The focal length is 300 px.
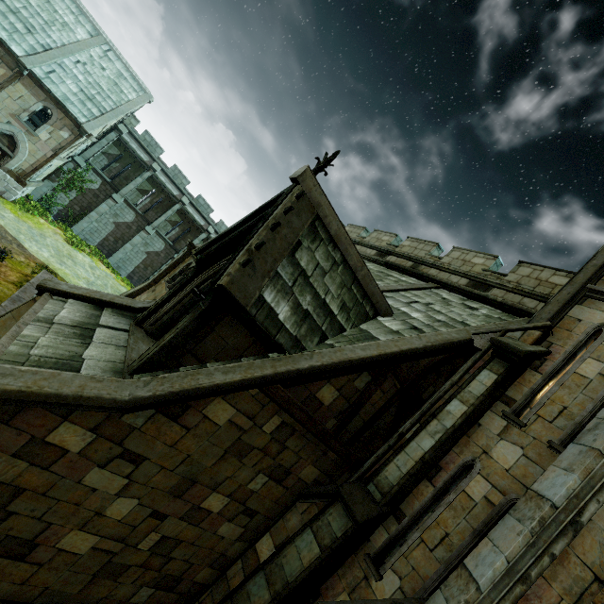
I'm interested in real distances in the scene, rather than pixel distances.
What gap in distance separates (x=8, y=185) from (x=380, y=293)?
1054 inches

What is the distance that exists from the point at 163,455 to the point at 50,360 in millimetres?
2579

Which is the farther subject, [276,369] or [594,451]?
[276,369]

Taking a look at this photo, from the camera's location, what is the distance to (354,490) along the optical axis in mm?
6723

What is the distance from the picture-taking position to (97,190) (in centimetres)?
2714

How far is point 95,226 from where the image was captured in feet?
91.1

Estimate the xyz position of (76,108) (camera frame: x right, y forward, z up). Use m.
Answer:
(-16.06, 21.55, 13.84)

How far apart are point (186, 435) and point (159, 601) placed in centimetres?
461

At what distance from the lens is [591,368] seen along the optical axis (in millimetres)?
6531

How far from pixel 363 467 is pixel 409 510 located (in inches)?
50.2

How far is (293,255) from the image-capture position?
6.82 metres

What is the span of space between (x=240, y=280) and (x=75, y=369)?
10.6ft

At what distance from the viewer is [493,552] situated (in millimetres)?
3908

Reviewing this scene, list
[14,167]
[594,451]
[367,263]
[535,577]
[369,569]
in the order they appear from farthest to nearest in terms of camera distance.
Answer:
1. [14,167]
2. [367,263]
3. [369,569]
4. [594,451]
5. [535,577]

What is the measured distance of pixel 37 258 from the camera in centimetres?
1927

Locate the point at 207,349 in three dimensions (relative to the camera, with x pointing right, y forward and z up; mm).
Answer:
(-1935, 6160, -972)

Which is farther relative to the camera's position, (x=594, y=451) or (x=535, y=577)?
(x=594, y=451)

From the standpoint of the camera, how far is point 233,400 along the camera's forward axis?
5902 millimetres

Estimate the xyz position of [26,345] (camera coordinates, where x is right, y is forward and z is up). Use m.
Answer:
(-4.84, 5.31, -0.77)

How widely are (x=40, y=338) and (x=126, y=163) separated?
27.8 meters

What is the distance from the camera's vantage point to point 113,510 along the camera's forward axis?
5602 millimetres

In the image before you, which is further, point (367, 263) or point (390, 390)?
point (367, 263)

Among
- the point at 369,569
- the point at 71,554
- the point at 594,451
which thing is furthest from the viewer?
the point at 369,569
